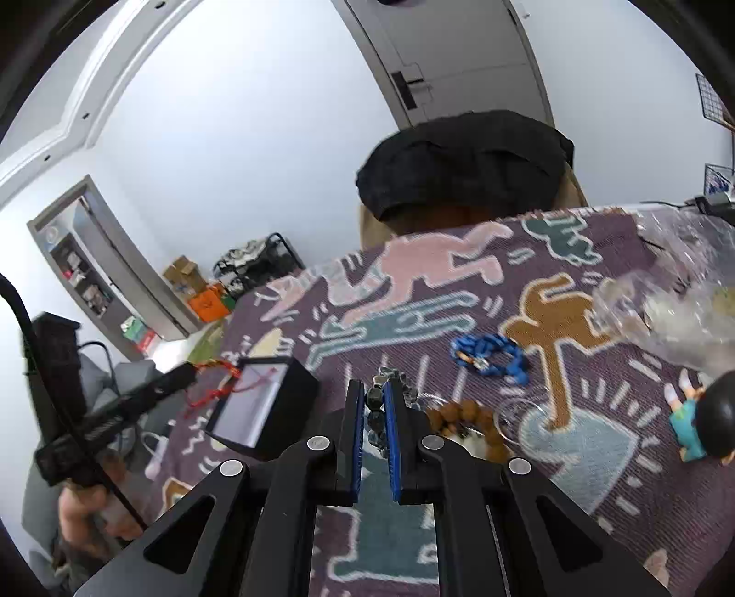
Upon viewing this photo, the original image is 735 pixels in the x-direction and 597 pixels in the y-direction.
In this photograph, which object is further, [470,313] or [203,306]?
[203,306]

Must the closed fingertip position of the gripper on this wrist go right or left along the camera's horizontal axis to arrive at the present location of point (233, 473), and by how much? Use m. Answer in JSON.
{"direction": "left", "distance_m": 0.039}

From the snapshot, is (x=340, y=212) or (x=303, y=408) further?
(x=340, y=212)

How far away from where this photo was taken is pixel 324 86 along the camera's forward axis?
1.153 m

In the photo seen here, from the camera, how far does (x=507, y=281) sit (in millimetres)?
330

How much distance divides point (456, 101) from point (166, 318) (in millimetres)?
3173

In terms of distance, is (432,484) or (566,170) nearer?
(432,484)

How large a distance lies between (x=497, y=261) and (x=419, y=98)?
1.335 metres

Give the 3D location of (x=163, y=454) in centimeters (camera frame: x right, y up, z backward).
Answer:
(-35.4, -23.5, -34.2)

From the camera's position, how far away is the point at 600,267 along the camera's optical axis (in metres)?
0.273

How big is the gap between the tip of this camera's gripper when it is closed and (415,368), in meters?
0.180

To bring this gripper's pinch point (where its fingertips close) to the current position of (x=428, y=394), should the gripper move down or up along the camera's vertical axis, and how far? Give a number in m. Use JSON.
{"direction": "down", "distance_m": 0.041}

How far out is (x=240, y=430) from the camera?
26.4 cm

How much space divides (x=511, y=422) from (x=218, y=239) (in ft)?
7.648

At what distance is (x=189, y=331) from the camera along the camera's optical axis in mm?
2600

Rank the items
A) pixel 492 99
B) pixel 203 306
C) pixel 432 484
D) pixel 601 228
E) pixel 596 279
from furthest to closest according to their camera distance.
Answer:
pixel 203 306 > pixel 492 99 > pixel 601 228 > pixel 596 279 > pixel 432 484

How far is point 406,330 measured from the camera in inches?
13.67

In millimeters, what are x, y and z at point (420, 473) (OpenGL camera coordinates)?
(13, -44, -70)

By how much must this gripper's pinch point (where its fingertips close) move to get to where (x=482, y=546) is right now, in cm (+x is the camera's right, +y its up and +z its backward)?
(2.1, -1.0, 8.9)

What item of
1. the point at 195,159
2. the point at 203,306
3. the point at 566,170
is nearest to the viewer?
the point at 566,170

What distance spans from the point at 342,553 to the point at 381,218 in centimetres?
57.9

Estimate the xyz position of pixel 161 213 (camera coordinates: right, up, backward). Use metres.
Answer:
(-1.799, 0.881, -1.808)

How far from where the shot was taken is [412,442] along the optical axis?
81mm

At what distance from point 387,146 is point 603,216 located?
48.8 cm

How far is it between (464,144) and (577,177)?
1.122 meters

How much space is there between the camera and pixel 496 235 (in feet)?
1.245

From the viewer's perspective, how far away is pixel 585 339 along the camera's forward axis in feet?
0.748
